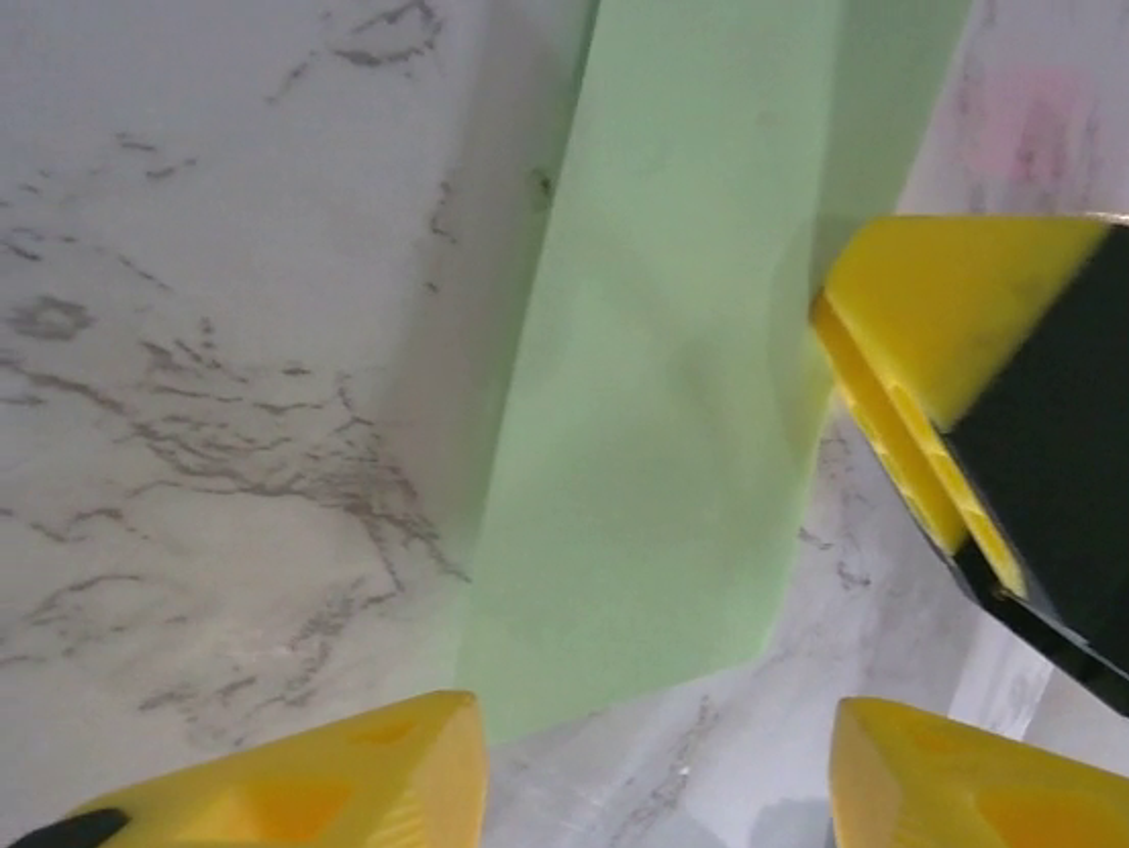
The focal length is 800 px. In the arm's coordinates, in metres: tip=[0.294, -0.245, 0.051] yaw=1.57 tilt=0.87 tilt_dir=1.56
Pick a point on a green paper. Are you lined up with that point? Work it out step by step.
Green paper: pixel (746, 131)
Spot straight below the gripper: (450, 597)
Error right in the image ≈ 0.066 m
Error up in the image ≈ 0.059 m
Image right, in the arm's axes = (cos(yaw), sin(yaw)) = (cos(1.57), sin(1.57)) = (0.001, 1.000)
Image up, in the arm's axes = (-sin(yaw), cos(yaw)) = (-1.000, 0.001)
Move = error right × image right + error up × image up = 0.066 × (0.001, 1.000) + 0.059 × (-1.000, 0.001) = (-0.059, 0.066) m
Goal = tip + move = (0.294, -0.245) + (-0.059, 0.066) = (0.235, -0.179) m
Distance to move = √((-0.059)² + 0.066²) = 0.089 m
Lined up (within 0.02 m)? 0.089 ≥ 0.02, so no
